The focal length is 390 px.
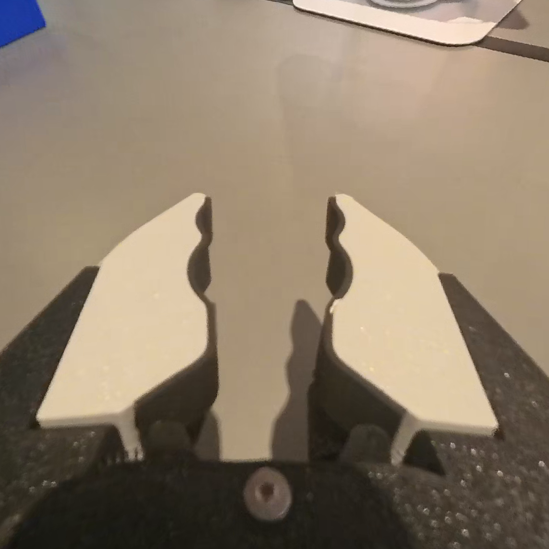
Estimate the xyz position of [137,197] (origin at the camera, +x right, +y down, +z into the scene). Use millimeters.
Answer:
(-100, -59, 275)

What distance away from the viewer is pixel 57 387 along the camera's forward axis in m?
0.07

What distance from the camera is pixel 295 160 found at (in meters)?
0.28

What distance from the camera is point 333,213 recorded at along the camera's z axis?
11.8cm

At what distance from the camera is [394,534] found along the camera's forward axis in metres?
0.05

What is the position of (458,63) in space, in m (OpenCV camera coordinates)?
(0.169, -0.196, 0.333)

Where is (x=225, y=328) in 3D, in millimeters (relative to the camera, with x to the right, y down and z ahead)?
(-27, 27, 214)

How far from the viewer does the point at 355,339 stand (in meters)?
0.08

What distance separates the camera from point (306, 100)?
32.2cm

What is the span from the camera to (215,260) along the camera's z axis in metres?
0.24

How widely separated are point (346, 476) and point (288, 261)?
182 mm

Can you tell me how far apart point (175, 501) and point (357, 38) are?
1.430ft

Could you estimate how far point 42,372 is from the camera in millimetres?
70

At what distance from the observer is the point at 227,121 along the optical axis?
0.32m
